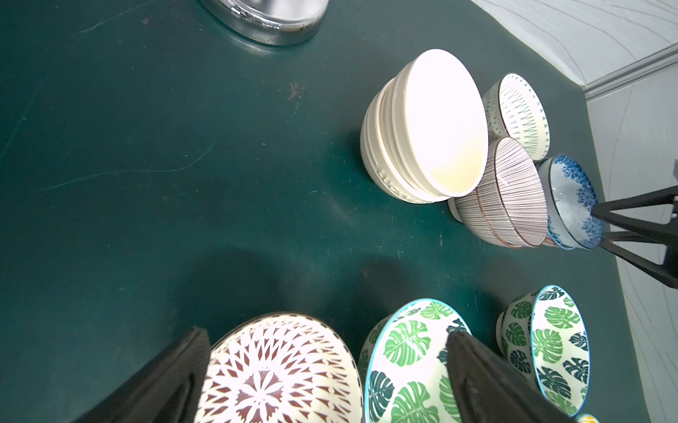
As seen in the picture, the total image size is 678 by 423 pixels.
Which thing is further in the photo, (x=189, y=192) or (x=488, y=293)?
(x=488, y=293)

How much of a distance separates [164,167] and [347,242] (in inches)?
6.29

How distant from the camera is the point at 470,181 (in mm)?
220

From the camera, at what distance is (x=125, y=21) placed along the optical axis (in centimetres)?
17.6

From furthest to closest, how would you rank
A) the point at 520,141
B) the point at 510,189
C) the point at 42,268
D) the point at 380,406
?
the point at 520,141 → the point at 510,189 → the point at 380,406 → the point at 42,268

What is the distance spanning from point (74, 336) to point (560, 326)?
1.517 feet

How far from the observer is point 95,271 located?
0.150 metres

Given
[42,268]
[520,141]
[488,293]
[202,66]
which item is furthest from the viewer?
[520,141]

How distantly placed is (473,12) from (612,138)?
0.457m

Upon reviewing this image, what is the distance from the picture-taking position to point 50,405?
0.439 feet

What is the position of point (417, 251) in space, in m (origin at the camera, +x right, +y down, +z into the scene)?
(0.085, 0.041, 0.280)

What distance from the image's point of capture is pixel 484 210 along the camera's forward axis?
0.829ft

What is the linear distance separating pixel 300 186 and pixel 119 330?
0.509ft

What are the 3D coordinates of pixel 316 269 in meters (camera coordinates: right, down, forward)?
(-0.020, 0.047, 0.221)

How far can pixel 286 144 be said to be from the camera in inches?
8.83

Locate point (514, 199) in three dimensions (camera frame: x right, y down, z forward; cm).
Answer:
(20.5, -1.3, 30.3)

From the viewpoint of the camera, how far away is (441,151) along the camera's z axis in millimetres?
212

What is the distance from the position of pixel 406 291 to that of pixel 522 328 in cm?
12.7

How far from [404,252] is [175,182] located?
0.718 feet

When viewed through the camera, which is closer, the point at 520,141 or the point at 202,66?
the point at 202,66

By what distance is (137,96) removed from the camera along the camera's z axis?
6.83 inches

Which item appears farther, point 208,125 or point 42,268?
point 208,125

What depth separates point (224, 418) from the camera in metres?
0.164
